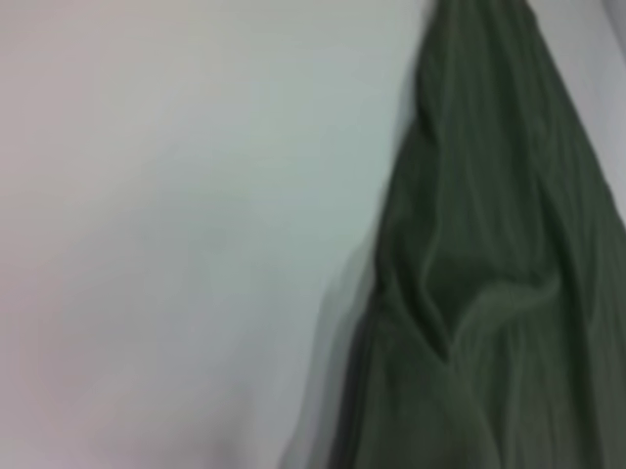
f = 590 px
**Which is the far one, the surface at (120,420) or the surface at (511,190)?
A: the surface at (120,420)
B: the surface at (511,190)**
B

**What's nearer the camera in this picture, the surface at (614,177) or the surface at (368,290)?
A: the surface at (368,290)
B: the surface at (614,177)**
A

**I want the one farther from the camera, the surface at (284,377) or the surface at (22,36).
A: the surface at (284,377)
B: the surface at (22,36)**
A

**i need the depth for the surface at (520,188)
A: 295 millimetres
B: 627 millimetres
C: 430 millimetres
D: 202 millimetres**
C

